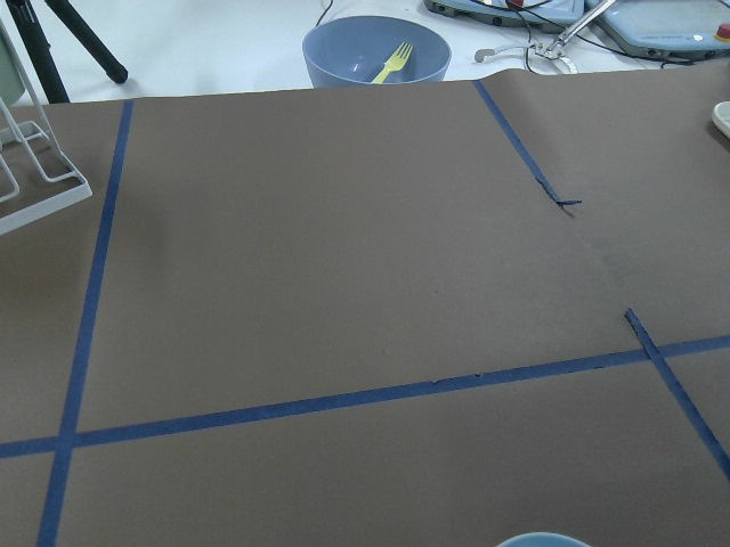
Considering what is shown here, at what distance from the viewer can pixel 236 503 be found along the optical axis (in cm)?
30.6

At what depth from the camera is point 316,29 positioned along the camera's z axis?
0.710m

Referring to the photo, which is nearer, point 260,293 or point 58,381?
point 58,381

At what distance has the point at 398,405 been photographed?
35.2 centimetres

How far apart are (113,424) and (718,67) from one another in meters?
0.805

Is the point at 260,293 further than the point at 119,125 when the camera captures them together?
No

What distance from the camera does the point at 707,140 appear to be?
1.903 feet

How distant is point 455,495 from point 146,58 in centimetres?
80.6

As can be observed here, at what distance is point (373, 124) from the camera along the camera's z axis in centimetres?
56.6

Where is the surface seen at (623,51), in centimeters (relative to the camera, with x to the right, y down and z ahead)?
(45.3, -39.6, 93.0)

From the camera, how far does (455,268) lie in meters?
0.436

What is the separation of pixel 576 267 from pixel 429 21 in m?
0.706

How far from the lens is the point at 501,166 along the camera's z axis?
1.733 ft

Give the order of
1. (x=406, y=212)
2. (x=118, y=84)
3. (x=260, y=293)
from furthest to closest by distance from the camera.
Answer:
(x=118, y=84), (x=406, y=212), (x=260, y=293)

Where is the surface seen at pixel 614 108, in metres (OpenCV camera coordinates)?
(0.288, -0.194, 0.613)

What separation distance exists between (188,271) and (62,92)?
1.289 feet

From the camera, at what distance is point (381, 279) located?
42.3 centimetres

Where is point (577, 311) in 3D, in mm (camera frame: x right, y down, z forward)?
(165, 27, 413)

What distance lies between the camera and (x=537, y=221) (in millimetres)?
478

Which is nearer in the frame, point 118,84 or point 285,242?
point 285,242

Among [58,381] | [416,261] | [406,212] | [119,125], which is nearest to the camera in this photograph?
[58,381]

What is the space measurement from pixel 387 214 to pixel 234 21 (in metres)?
0.657

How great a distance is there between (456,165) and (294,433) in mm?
314
